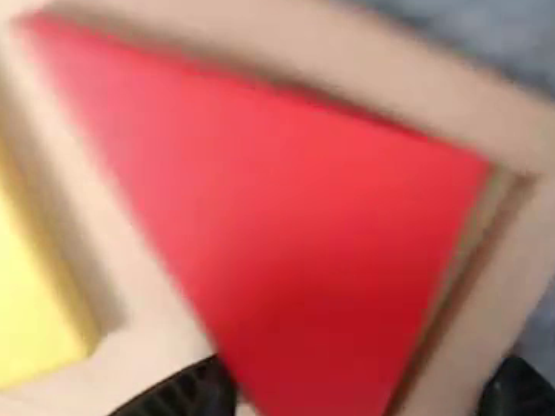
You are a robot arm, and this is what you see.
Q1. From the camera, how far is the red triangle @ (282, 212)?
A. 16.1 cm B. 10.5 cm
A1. B

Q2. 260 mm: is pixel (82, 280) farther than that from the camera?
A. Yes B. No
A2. B

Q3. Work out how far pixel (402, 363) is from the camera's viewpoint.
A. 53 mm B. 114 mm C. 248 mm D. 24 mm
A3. B

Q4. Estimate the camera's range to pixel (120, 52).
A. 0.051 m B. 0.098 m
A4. B

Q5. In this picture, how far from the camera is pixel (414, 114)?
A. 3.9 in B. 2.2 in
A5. A

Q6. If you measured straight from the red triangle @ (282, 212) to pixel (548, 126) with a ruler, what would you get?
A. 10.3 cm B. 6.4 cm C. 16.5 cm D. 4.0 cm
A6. D

